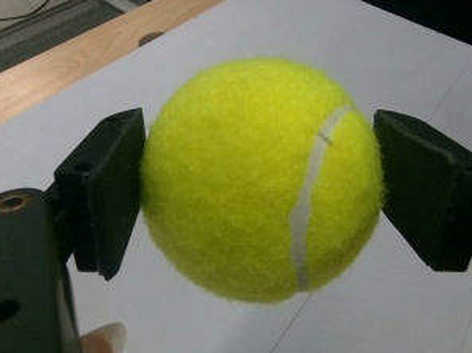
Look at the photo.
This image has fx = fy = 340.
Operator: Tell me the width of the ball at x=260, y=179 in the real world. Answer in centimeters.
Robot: Approx. 6.6 centimeters
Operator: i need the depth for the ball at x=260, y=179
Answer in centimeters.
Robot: Approx. 8.1 centimeters
